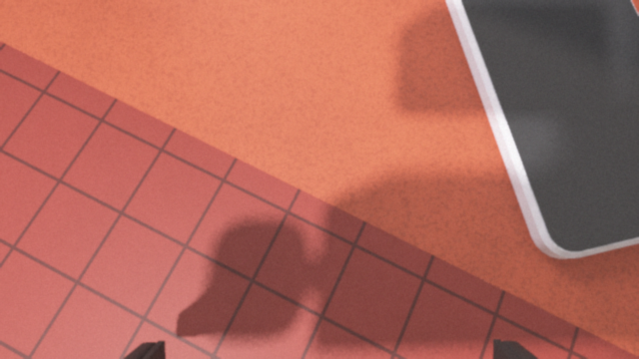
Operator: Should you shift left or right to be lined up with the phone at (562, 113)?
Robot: right
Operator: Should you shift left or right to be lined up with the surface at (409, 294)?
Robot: right
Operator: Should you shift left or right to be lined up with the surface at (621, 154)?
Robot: right
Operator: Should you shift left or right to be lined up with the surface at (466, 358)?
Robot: right
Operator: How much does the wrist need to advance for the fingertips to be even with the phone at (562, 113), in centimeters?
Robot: 3.3
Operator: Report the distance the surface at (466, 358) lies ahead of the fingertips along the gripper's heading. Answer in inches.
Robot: 0.6
